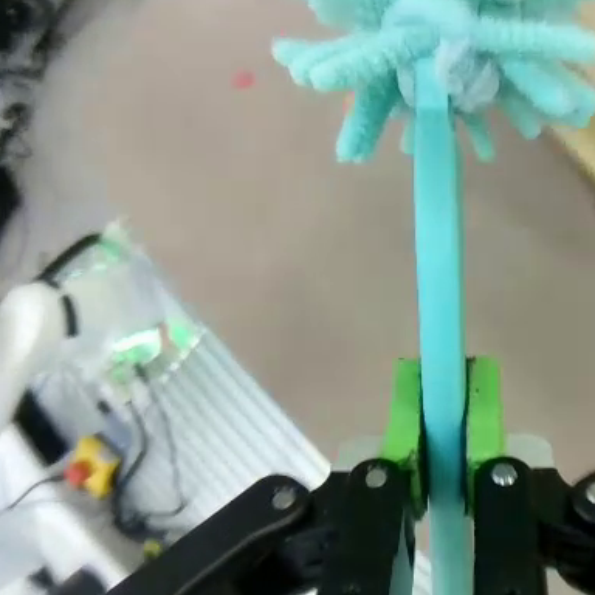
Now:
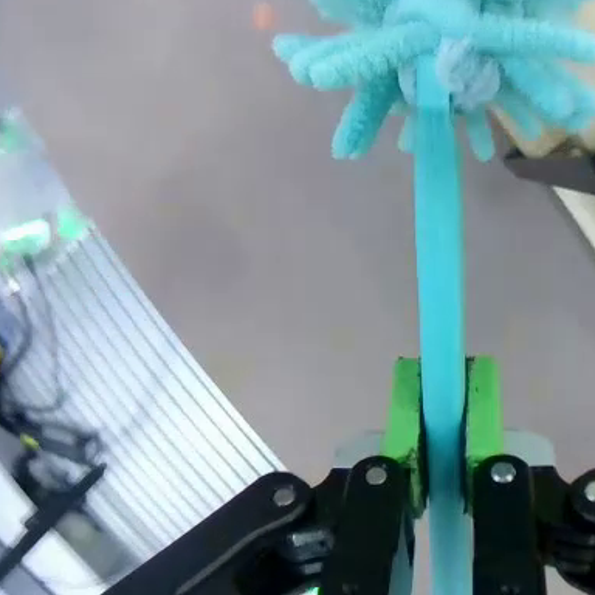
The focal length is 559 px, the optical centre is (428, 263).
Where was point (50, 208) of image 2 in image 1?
[159, 317]
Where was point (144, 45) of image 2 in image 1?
[235, 152]
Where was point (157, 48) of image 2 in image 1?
[248, 154]
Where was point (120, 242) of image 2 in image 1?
[233, 344]
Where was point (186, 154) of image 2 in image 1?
[290, 252]
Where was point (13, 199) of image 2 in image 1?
[120, 311]
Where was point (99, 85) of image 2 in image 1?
[196, 195]
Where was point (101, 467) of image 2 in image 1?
hidden
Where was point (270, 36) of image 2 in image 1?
hidden
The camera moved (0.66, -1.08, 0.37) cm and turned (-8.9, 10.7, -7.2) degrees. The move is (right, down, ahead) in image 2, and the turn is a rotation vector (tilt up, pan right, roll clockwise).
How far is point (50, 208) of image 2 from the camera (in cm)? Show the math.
Same point in image 1: (159, 317)
Lens distortion: too large to triangulate
Depth by eye: about 68.4 cm
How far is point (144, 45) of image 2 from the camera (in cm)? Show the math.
Same point in image 1: (235, 152)
Lens distortion: too large to triangulate
Depth by eye: about 52.0 cm
